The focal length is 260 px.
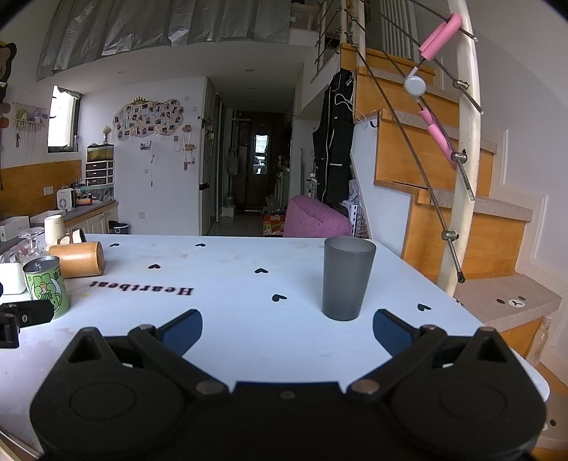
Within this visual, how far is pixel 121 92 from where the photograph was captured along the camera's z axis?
2273 millimetres

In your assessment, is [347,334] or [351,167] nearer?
[347,334]

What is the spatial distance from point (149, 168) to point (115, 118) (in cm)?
82.5

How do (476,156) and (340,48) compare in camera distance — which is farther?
(340,48)

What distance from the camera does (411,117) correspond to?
2.377ft

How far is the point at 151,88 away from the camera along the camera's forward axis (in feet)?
7.650

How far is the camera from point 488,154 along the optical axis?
0.834 metres

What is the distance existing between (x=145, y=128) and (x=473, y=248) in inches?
124.43

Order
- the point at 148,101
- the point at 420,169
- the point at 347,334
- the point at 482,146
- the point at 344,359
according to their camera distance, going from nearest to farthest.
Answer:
the point at 344,359
the point at 347,334
the point at 420,169
the point at 482,146
the point at 148,101

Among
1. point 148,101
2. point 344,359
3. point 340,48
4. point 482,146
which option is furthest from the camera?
point 148,101

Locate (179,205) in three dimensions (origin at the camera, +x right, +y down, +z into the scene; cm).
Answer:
(-125.7, -46.7, 280.7)

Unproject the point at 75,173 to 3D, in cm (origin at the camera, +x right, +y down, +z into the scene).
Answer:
(-258.2, -88.7, 232.9)

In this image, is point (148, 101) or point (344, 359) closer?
point (344, 359)

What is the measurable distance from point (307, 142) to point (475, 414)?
9.331 feet

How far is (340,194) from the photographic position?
1141mm

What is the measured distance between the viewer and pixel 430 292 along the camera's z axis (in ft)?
1.552

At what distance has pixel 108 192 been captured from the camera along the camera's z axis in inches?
99.20

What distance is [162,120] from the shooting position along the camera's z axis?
2486mm

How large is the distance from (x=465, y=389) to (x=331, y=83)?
4.816 feet

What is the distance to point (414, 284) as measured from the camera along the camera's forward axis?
0.503 m

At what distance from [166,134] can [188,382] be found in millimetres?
3113

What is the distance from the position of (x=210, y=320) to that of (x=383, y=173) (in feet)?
2.302

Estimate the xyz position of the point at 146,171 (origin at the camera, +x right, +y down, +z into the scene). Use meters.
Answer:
(-1.644, -0.865, 2.630)
